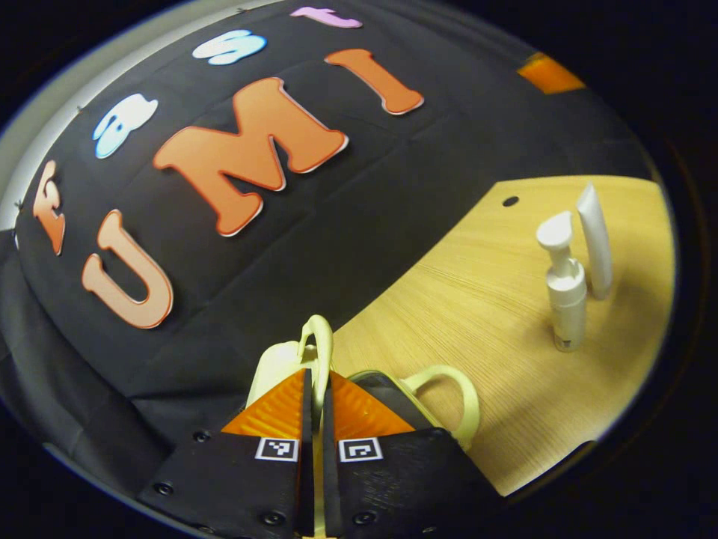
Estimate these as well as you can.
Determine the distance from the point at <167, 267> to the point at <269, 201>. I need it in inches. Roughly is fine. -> roughly 13 inches
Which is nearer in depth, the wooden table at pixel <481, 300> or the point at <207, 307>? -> the wooden table at pixel <481, 300>
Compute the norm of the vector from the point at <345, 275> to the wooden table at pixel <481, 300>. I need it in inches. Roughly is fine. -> roughly 13 inches
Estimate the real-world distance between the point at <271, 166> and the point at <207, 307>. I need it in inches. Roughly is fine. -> roughly 17 inches
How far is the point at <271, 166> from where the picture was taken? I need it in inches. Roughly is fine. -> roughly 18 inches
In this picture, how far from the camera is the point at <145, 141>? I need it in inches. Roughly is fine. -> roughly 13 inches
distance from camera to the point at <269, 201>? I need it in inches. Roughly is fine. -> roughly 20 inches
